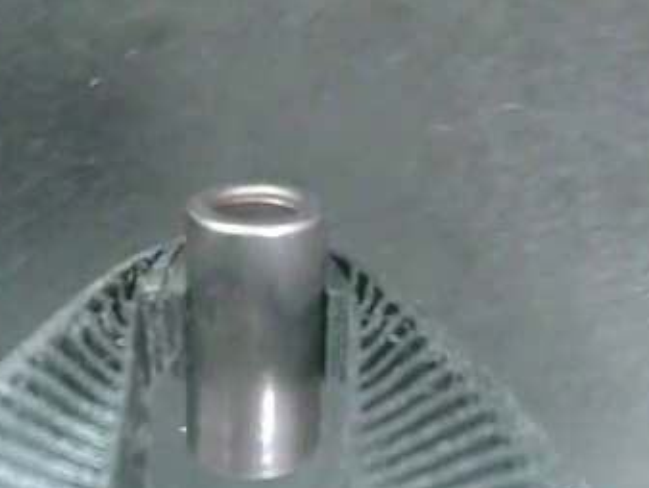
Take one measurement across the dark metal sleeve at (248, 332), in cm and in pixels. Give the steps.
Physical size: about 2.0 cm
Opposite edges: (185, 332), (325, 332)
Apparent size = 325 - 185 = 140 px
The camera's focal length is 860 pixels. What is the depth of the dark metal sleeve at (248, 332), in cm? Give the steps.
Depth = focal length * physical size / apparent size = 860 * 2.0 / 140 = 12.3 cm
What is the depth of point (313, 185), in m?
0.194
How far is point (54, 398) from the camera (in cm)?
9.7
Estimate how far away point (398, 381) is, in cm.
10.1
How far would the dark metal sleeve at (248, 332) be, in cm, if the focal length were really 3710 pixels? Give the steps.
Depth = focal length * physical size / apparent size = 3710 * 2.0 / 140 = 53.0 cm
